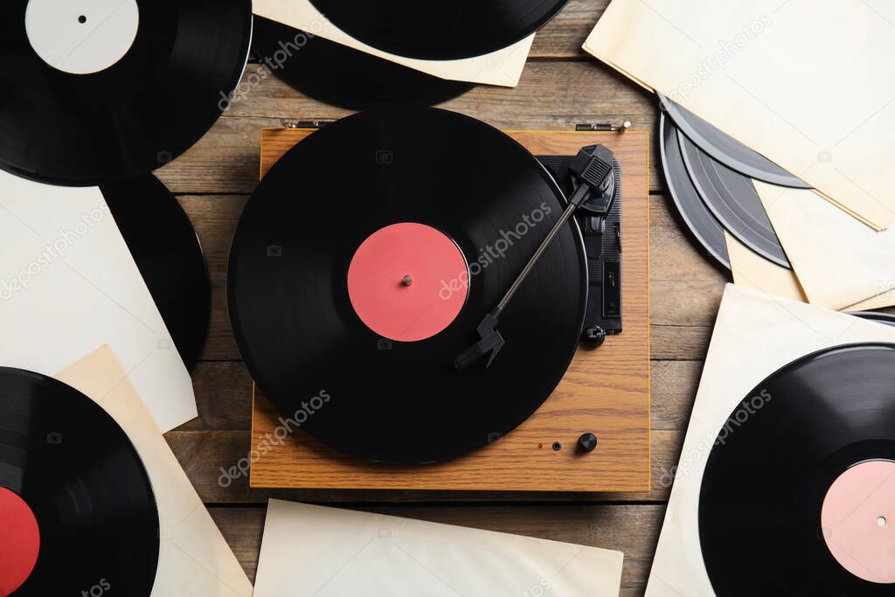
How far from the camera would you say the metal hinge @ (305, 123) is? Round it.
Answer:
~91 cm
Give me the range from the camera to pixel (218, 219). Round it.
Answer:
~96 cm
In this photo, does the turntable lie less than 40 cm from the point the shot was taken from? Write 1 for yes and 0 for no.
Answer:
0
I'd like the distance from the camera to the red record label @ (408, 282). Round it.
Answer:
~84 cm
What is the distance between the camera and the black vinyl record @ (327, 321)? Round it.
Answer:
~84 cm
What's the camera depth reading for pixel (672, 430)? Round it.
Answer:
~94 cm
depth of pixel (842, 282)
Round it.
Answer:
~93 cm
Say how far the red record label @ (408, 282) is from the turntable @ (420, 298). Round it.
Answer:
~2 cm
